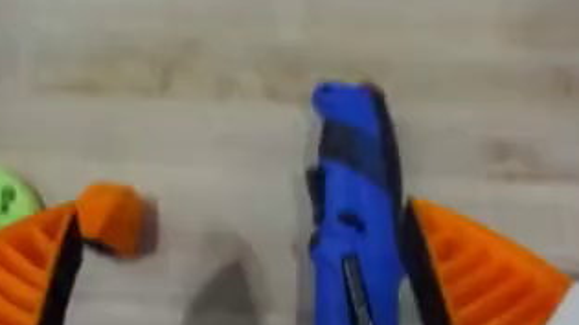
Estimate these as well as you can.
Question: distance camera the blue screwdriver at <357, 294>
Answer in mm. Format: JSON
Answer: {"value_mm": 361}

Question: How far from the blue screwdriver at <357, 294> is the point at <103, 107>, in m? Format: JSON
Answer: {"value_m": 0.205}

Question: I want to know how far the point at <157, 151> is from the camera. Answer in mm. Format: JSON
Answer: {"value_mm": 427}

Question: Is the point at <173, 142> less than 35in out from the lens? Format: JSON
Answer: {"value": true}

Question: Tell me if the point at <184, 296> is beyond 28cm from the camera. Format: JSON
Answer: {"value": true}

